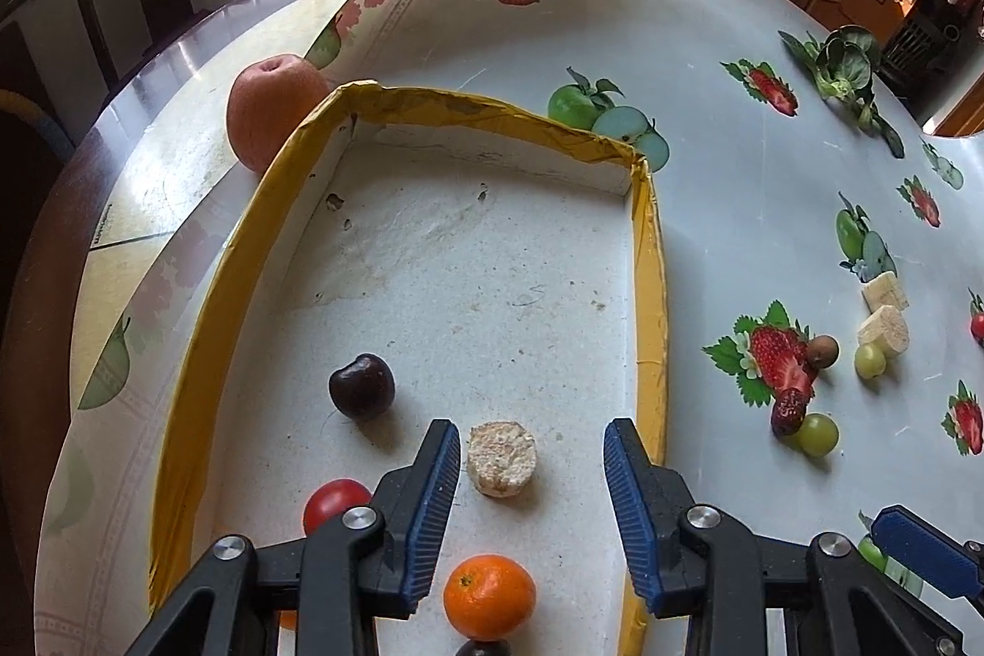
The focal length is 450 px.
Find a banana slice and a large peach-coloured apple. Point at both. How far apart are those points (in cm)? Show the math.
Banana slice: at (502, 458), depth ≈ 17.9 cm
Large peach-coloured apple: at (275, 109), depth ≈ 20.1 cm
Offset in the image plane ≈ 21.4 cm
Depth offset = 20.1 - 17.9 = 2.2 cm
Total distance = sqrt(offset in the image plane^2 + depth offset^2) = sqrt(21.4^2 + 2.2^2) = 21.5 cm
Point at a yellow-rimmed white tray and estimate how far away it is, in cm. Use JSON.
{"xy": [652, 304], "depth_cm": 20.6}
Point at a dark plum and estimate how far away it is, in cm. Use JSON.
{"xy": [361, 386], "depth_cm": 17.4}
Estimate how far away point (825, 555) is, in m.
0.059
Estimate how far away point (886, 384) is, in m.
0.262
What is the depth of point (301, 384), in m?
0.189
